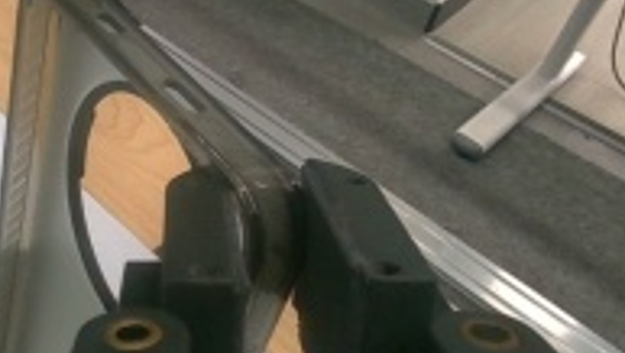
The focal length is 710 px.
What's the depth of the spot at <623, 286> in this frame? 132.3 centimeters.
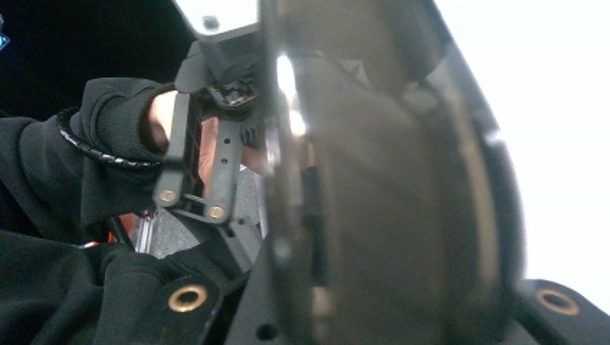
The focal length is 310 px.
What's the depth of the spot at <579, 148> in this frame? 20.9 centimeters.
